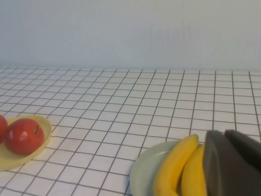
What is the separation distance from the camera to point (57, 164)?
539 mm

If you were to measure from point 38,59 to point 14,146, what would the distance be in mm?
518

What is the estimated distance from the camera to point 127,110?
26.20 inches

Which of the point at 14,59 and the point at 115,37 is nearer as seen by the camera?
the point at 115,37

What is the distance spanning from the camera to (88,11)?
0.78m

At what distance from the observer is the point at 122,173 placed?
0.49 m

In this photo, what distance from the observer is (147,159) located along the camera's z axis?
500mm

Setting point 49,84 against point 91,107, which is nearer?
point 91,107

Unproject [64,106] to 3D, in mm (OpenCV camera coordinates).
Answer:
(-193, 8, 731)

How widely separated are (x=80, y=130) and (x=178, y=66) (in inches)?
15.04

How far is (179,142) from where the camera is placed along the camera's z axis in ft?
1.62

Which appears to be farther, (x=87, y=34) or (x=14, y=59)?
(x=14, y=59)

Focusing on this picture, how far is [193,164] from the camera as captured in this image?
1.404ft

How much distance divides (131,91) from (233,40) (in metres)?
0.33

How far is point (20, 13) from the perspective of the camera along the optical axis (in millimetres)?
859

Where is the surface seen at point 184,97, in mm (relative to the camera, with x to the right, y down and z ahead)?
(151, -16, 680)

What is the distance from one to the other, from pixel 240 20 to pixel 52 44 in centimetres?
61.9
